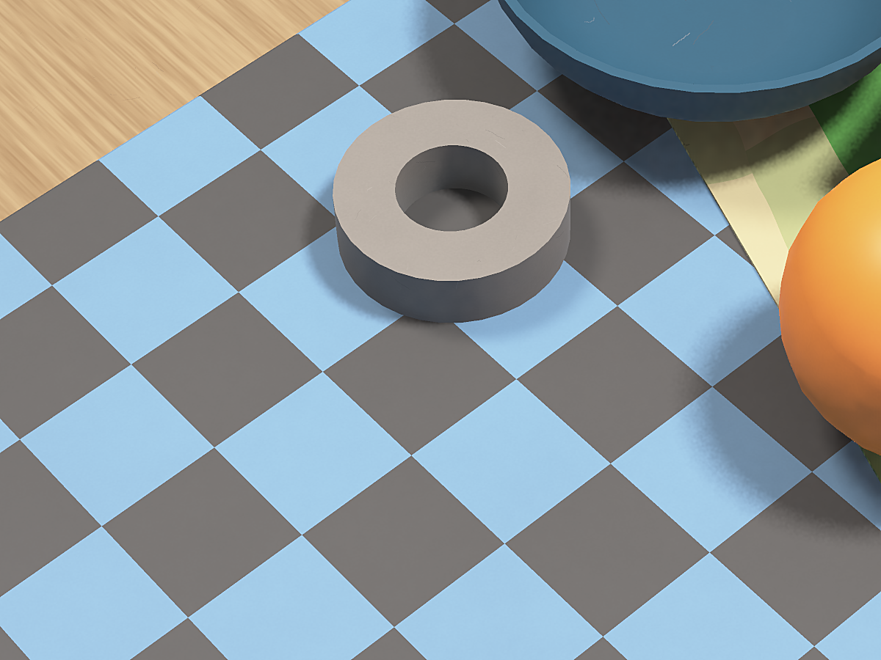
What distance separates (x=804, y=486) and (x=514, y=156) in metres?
0.128

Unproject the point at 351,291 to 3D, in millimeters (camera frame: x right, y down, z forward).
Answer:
(-25, -11, 740)

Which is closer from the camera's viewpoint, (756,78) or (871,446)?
(871,446)

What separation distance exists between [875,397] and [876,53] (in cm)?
12.6

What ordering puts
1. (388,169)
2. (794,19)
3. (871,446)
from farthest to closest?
(794,19), (388,169), (871,446)

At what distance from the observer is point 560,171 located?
0.739 metres

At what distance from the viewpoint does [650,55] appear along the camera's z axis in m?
0.784

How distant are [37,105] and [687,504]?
55.33 inches

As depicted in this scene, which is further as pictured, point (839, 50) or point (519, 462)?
point (839, 50)

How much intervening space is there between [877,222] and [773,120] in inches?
4.94

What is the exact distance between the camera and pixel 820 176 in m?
0.758

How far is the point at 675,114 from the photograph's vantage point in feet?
2.427

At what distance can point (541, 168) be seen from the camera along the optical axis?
2.429 ft

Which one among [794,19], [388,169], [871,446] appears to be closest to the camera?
[871,446]

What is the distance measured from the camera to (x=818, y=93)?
73.4cm

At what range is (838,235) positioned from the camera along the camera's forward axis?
0.658 m

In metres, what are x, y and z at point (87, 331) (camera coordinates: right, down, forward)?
(-0.099, 0.001, 0.735)

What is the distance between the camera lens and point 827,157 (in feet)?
2.502

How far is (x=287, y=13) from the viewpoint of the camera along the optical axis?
81.80 inches

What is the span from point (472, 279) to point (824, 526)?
117mm

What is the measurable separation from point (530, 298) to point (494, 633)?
109mm

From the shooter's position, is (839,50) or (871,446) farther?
(839,50)

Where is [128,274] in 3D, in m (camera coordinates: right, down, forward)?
(-0.089, -0.016, 0.747)
